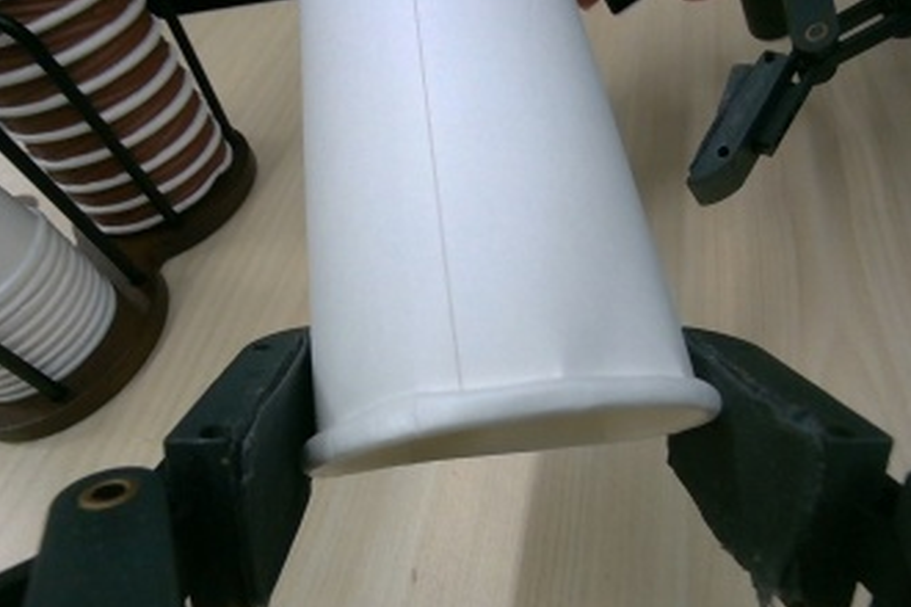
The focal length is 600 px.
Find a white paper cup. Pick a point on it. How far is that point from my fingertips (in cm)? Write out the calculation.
Where the fingertips would meet: at (498, 366), depth ≈ 11.4 cm
White paper cup: at (498, 337), depth ≈ 6.7 cm
Ahead = object depth - fingertip depth = 6.7 - 11.4 = -4.7 cm
Right of the fingertips ≈ -0.4 cm
Down from the fingertips ≈ -0.6 cm
Straight-line distance = sqrt(ahead^2 + right^2 + down^2) = sqrt((-4.7)^2 + (-0.4)^2 + (-0.6)^2) = 4.8 cm
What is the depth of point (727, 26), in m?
0.322
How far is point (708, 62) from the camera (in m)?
0.307
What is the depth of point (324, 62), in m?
0.096
